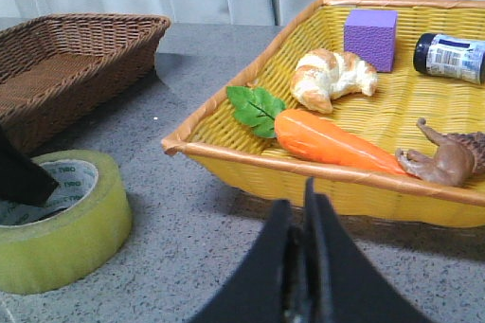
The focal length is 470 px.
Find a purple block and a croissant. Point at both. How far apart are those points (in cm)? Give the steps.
Purple block: pixel (369, 28), depth ≈ 55.4 cm
Croissant: pixel (326, 74), depth ≈ 51.0 cm
Gap in the image plane ≈ 7.9 cm
Depth gap = 55.4 - 51.0 = 4.4 cm
Total distance = sqrt(gap in the image plane^2 + depth gap^2) = sqrt(7.9^2 + 4.4^2) = 9.0 cm
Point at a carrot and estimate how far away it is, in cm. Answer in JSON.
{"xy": [311, 137], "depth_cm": 40.7}
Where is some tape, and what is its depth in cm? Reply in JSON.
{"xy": [47, 246], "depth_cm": 31.6}
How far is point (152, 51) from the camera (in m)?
0.635
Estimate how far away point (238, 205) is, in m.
0.398
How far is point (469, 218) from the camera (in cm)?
32.5
